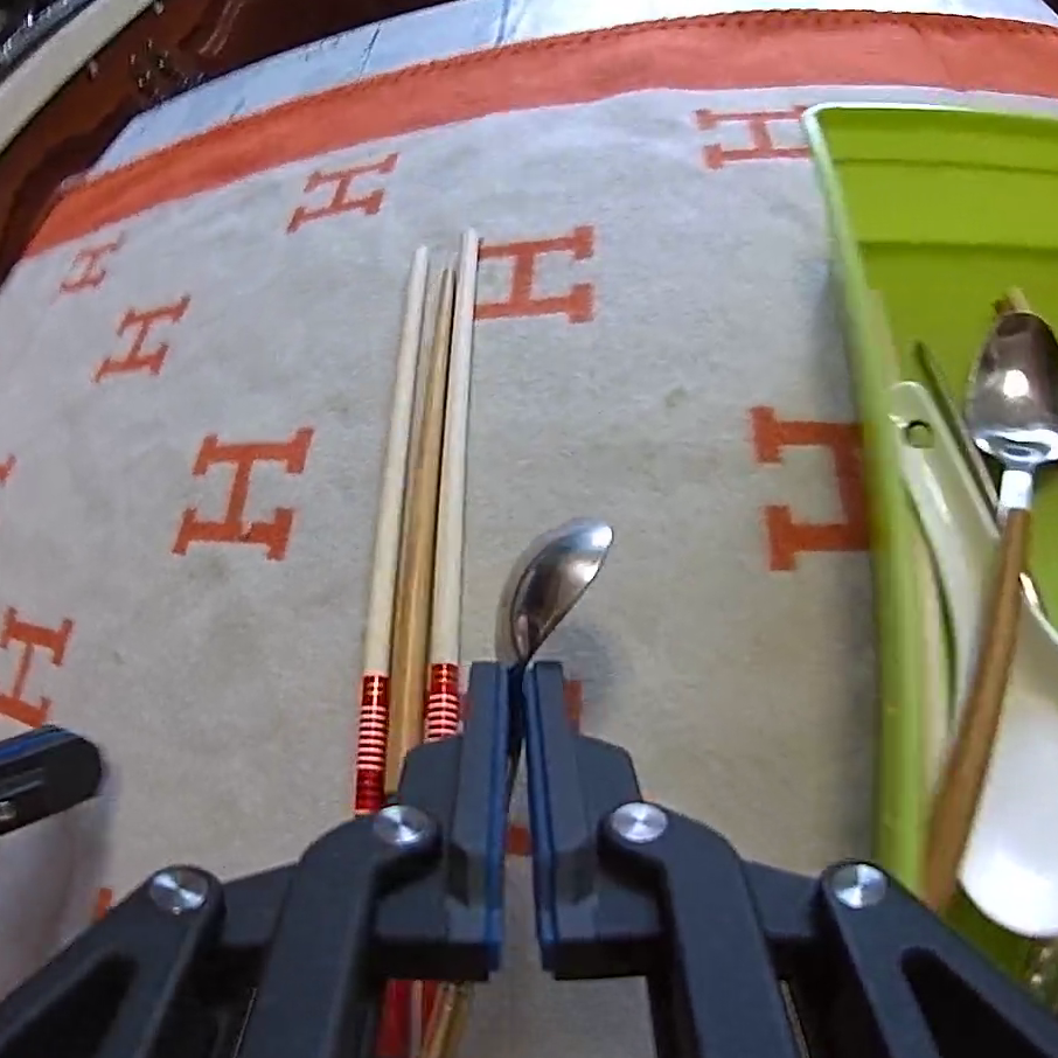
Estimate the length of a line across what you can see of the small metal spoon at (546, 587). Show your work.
Real size ~ 1.3 cm
Edges: (516, 563), (572, 607)
Size in pixels = sqrt((572 - 516)**2 + (607 - 563)**2) = 71 px
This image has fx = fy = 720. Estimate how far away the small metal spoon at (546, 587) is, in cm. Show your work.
Depth = focal length * real size / size in pixels = 720 * 1.3 / 71 = 13.2 cm
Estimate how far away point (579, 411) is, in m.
0.191
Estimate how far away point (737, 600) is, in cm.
15.3
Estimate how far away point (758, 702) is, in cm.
14.1
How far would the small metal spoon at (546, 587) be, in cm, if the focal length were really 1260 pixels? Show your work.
Depth = focal length * real size / size in pixels = 1260 * 1.3 / 71 = 23.1 cm
